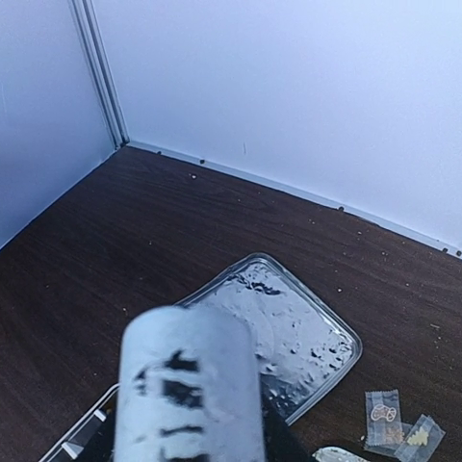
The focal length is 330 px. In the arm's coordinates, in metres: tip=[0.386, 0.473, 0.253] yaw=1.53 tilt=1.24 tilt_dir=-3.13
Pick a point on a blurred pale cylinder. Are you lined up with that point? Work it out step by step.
Blurred pale cylinder: at (185, 384)
Where the gripper would land, going straight down: (193, 403)
Error right in the picture ≈ 0.002 m
Error up in the picture ≈ -0.005 m, after correcting for the viewing angle (in raw pixels, the point is above the landing spot)
Picture right, in the arm's axes = (cos(yaw), sin(yaw)) = (cos(1.53), sin(1.53)) = (0.041, 0.999)
Picture up, in the arm's axes = (-sin(yaw), cos(yaw)) = (-0.999, 0.041)
Move = error right × picture right + error up × picture up = 0.002 × (0.041, 0.999) + (-0.005) × (-0.999, 0.041) = (0.005, 0.002) m
Target = tip + move = (0.386, 0.473) + (0.005, 0.002) = (0.391, 0.475) m
Length of the move = √(0.005² + 0.002²) = 0.005 m
Lined up (within 0.02 m)? 0.005 < 0.02, so yes
